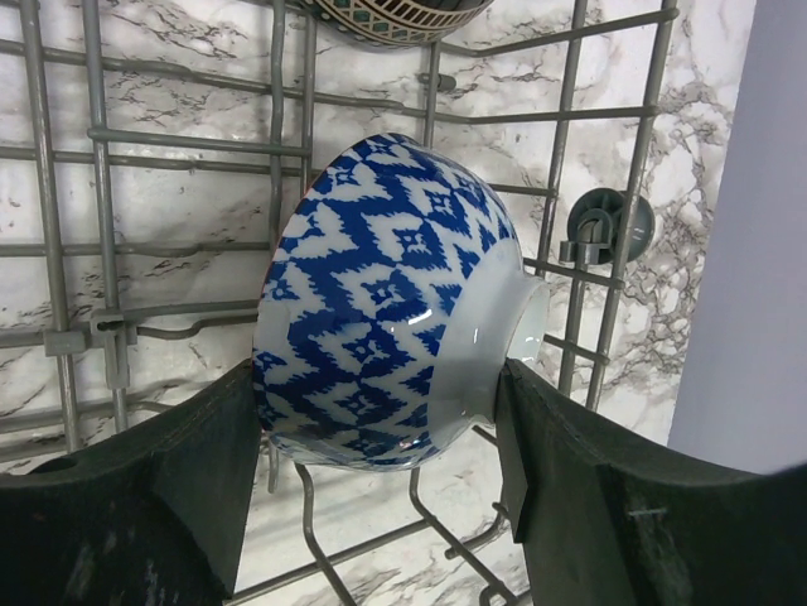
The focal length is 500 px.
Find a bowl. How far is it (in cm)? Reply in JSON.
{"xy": [399, 297], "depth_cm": 11.9}
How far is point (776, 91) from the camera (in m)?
0.371
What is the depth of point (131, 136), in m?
0.155
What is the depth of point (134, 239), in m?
0.169
